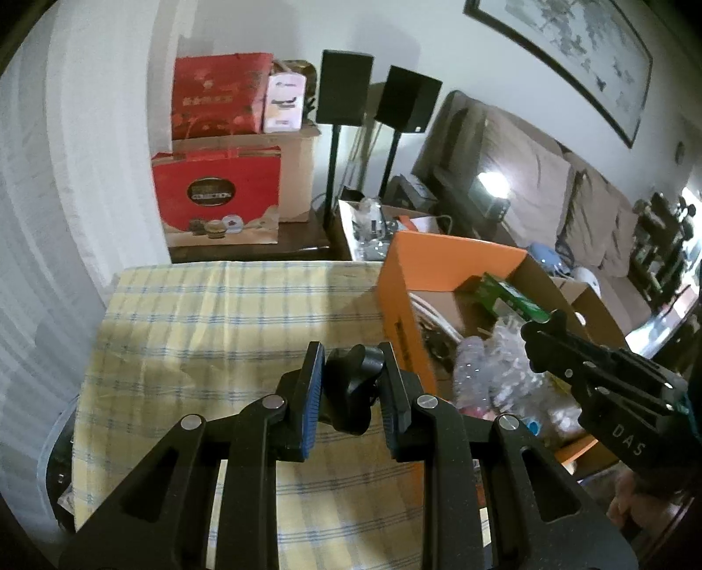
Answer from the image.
1. From the camera's viewpoint, is pixel <424, 373> closer in than pixel <259, 245>? Write 1 for yes and 0 for no.
1
2. Is it pixel <511, 225> or pixel <466, 321> that's farther from the camera?
Pixel <511, 225>.
3. Pixel <357, 386> and pixel <369, 152>: which of them is farther from the lens?
Pixel <369, 152>.
